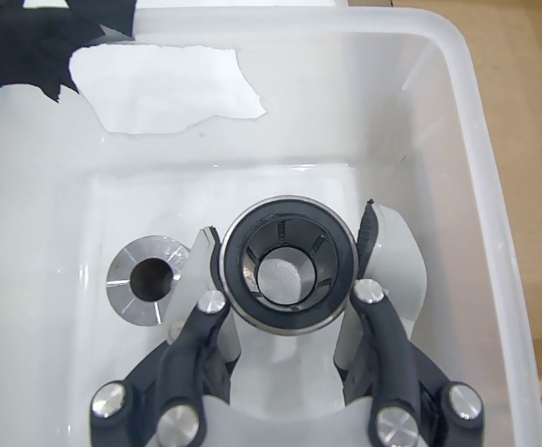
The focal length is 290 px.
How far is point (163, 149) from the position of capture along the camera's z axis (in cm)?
17.7

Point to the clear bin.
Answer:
(286,19)

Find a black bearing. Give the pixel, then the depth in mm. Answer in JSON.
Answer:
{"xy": [237, 289], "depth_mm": 102}

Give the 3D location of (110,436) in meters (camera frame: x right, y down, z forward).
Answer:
(-0.036, 0.047, 0.065)

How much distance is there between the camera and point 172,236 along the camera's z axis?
0.607 feet

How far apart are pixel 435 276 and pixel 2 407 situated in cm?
19.5

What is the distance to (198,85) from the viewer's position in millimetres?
128

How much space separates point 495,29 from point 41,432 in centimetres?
41.0

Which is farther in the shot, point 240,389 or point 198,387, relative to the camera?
point 240,389

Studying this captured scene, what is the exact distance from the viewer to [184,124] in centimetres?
15.4

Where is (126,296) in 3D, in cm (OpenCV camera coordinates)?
(-6.0, 3.0, 12.5)

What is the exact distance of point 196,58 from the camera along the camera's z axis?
0.376 feet

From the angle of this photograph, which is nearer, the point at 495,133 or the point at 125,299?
the point at 125,299

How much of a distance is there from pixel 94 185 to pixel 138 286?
102 millimetres

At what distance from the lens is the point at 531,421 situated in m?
0.066

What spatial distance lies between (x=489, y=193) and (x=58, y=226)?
0.216m

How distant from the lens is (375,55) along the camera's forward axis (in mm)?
111

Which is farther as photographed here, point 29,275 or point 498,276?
point 29,275

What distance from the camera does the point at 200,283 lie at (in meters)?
0.102
